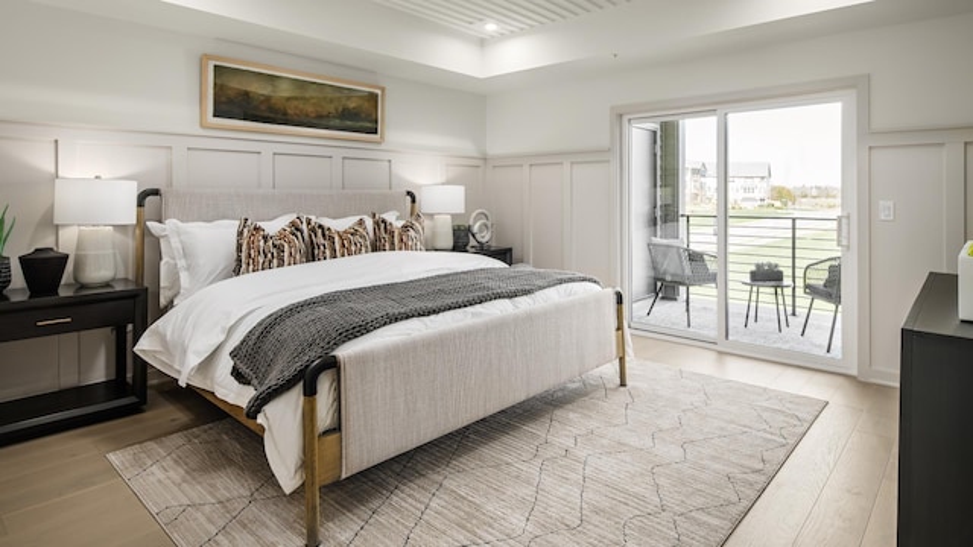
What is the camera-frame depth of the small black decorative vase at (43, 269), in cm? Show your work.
Opposite edges: (18, 257), (69, 257)
Real span across the view ≈ 26.4 cm
Span in the image = 69 - 18 = 51 px
Focal length ≈ 580 px
Depth = focal length × real span / span in the image = 580 × 26.4 / 51 = 300.2 cm
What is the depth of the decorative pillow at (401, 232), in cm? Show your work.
Opposite edges: (372, 232), (424, 232)
Real span across the view ≈ 37.9 cm
Span in the image = 424 - 372 = 52 px
Depth = focal length × real span / span in the image = 580 × 37.9 / 52 = 422.7 cm
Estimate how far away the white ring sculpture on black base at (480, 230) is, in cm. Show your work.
Opposite edges: (481, 209), (481, 246)
Real span across the view ≈ 35.8 cm
Span in the image = 246 - 209 = 37 px
Depth = focal length × real span / span in the image = 580 × 35.8 / 37 = 561.2 cm
